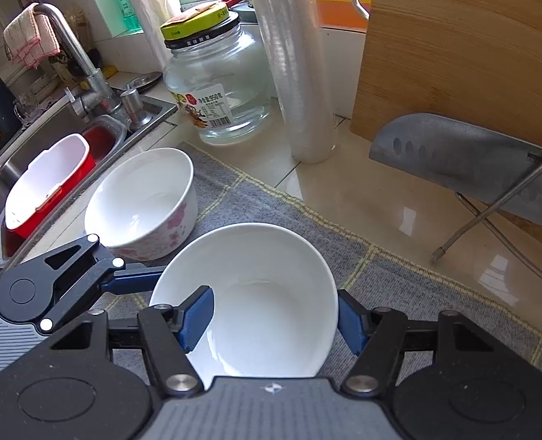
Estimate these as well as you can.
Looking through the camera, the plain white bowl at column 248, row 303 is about 0.162 m away.
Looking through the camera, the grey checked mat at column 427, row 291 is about 0.186 m away.
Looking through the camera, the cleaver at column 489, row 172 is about 0.145 m away.
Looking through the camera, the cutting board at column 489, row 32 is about 0.112 m away.
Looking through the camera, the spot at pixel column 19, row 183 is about 0.445 m away.
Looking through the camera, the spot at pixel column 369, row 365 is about 0.063 m away.
